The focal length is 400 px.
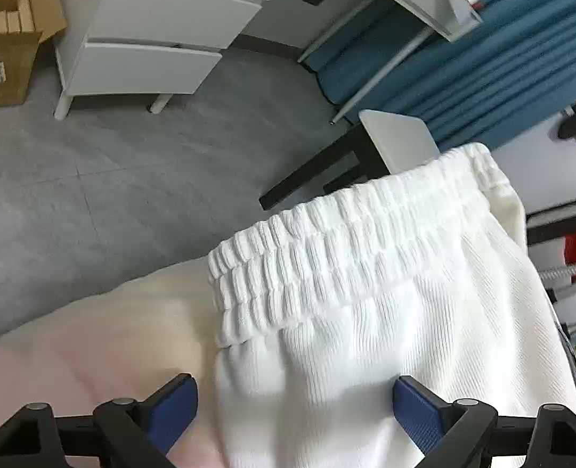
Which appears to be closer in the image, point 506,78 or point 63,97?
point 63,97

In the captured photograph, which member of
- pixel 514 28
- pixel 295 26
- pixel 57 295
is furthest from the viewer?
pixel 295 26

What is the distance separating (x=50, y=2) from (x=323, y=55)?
1274 millimetres

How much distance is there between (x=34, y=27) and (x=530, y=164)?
1703mm

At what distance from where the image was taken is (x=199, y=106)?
1211 mm

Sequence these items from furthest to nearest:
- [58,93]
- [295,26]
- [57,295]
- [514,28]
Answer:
[295,26], [514,28], [58,93], [57,295]

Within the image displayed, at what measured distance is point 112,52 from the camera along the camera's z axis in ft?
2.432

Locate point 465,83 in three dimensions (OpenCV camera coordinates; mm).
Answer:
(692, -619, 1405)

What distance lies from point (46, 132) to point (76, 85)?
0.524 feet

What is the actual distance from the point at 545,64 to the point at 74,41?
4.955 feet

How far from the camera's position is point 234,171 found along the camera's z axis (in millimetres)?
1183

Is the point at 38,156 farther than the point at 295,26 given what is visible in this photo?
No

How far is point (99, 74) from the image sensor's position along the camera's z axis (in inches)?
30.64

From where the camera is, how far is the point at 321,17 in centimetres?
156.1

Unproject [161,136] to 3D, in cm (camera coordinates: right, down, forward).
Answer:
(-35.1, -27.9, 106.3)

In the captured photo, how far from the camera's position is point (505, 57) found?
129.5cm

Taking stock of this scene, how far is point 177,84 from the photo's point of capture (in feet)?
3.142

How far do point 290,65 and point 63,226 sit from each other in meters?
1.283

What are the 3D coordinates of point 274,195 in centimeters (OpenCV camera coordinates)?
(-3.8, -11.1, 115.1)

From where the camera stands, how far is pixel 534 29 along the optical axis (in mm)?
1193

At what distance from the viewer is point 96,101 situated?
970mm

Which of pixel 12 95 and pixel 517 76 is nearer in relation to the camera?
pixel 12 95

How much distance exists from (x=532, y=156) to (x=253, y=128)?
42.89 inches
